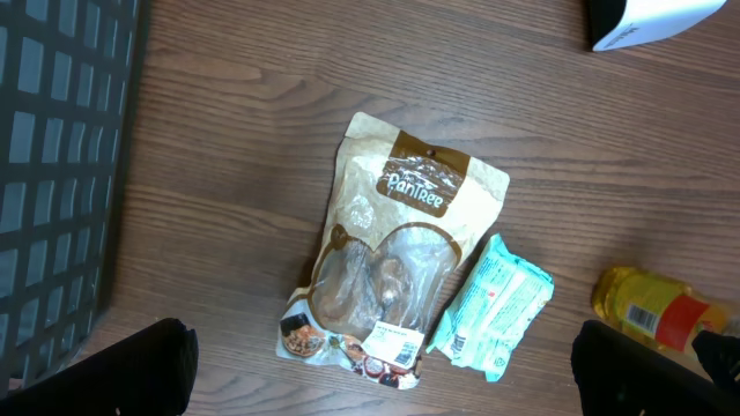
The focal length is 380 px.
By how much should the gripper move forward to bring its tips level with the teal packet at <504, 295>? (in centimeters) 19.9 cm
What's the depth to the brown snack bag at <417, 194>? (in centimeters) 33.7 cm
On which side, left or right, of the fingers is the teal packet at <504, 295>? Right
In the left-right direction, how far is the brown snack bag at <417, 194> from the fingers? (in centimeters) Right by 4.1 cm
